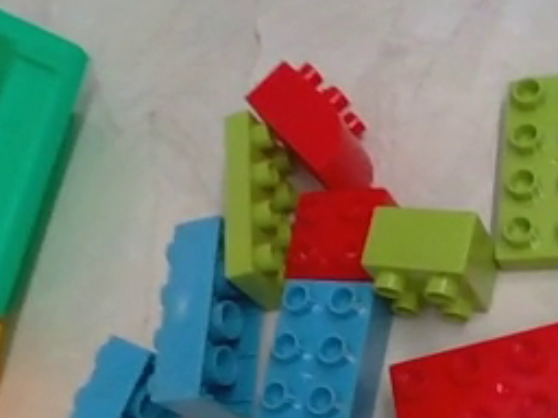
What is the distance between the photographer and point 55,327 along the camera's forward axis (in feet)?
1.123

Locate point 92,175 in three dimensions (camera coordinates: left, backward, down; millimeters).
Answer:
(81, -373, -14)

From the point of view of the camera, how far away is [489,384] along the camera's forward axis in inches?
9.23

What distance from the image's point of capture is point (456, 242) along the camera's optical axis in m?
0.245

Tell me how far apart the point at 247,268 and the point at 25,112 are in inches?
5.22

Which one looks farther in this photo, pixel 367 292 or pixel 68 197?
pixel 68 197

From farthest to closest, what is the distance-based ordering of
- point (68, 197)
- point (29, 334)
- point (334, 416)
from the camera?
point (68, 197) > point (29, 334) > point (334, 416)

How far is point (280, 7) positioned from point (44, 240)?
13.9 cm

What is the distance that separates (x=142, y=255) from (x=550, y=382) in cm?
17.1

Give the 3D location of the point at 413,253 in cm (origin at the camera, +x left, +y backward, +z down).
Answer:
(-3.8, -24.9, 1.3)

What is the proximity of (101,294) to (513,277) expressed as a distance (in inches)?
6.35

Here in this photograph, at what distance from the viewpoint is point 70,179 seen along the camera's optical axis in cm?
37.8

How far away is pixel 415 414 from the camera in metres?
0.239

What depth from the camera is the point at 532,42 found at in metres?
0.303

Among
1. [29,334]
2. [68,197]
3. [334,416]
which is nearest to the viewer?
[334,416]

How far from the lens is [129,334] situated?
32.3cm

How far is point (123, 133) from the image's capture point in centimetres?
37.6

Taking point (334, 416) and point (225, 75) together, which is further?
point (225, 75)

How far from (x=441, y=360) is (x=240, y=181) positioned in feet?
0.305

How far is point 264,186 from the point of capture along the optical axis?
0.969 feet

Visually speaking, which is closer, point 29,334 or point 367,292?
point 367,292

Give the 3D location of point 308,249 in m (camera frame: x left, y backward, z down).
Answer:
(-0.009, -0.281, 0.014)

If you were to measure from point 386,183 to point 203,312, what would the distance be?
0.080 meters
